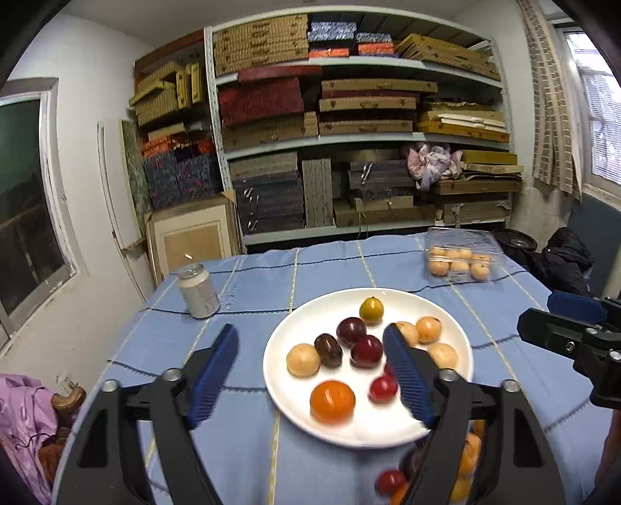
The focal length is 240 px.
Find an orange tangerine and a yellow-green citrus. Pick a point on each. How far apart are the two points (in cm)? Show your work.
Orange tangerine: pixel (332, 401), depth ≈ 19.9 cm
Yellow-green citrus: pixel (371, 310), depth ≈ 32.9 cm
Gap in the image plane ≈ 9.2 cm
Depth gap = 32.9 - 19.9 = 13.0 cm
Straight-line distance = √(gap in the image plane² + depth gap²) = √(9.2² + 13.0²) = 15.9 cm
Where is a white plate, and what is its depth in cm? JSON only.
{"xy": [388, 423], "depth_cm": 19.8}
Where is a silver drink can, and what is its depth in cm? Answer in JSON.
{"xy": [199, 291], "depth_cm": 38.7}
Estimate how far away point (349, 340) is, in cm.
29.3
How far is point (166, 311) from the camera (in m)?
0.432
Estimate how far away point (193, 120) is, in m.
1.319
